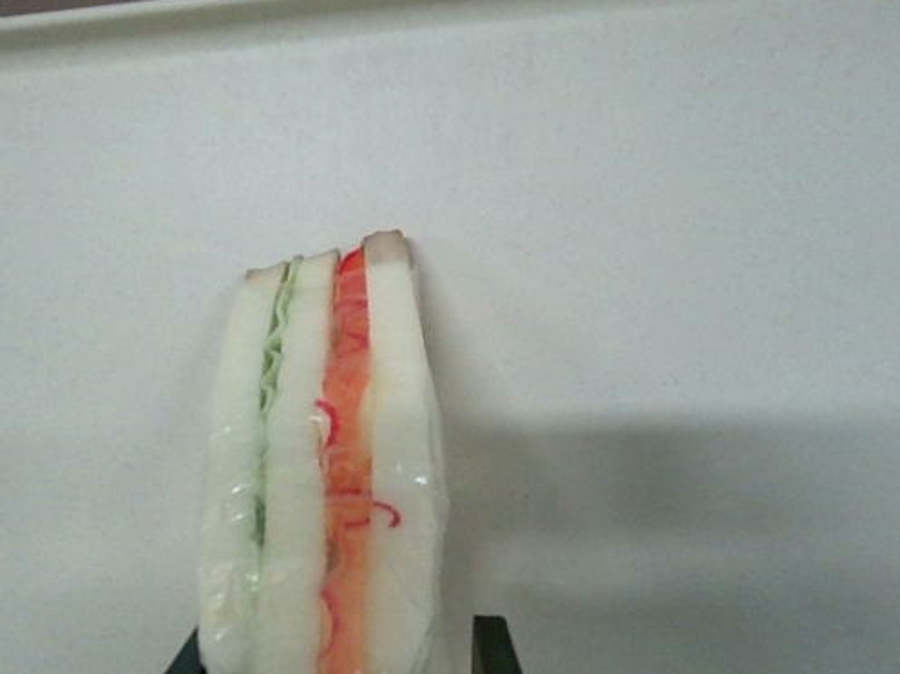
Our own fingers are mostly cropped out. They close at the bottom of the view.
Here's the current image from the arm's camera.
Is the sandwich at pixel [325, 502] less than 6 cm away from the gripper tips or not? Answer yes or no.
yes
